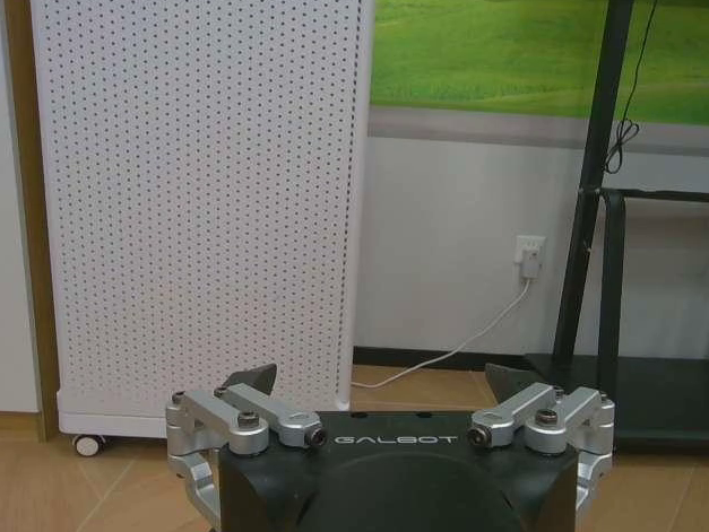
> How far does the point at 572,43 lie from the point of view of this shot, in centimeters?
121.2
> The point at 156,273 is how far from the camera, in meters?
0.803
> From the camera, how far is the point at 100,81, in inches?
29.1
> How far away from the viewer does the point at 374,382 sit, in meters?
1.276
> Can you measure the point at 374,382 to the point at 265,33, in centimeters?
92.4
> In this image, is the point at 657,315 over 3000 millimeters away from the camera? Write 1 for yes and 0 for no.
0
